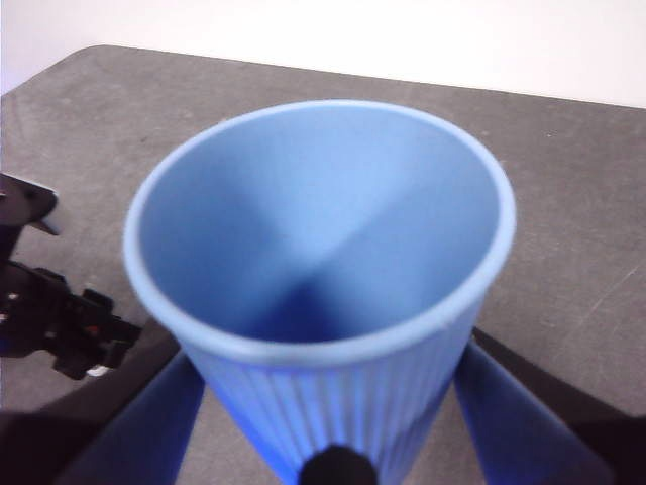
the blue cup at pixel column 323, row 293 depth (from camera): 14.8 centimetres
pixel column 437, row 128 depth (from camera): 10.1 centimetres
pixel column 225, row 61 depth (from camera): 87.7 centimetres
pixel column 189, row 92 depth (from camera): 79.3 centimetres
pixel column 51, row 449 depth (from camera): 6.2 centimetres
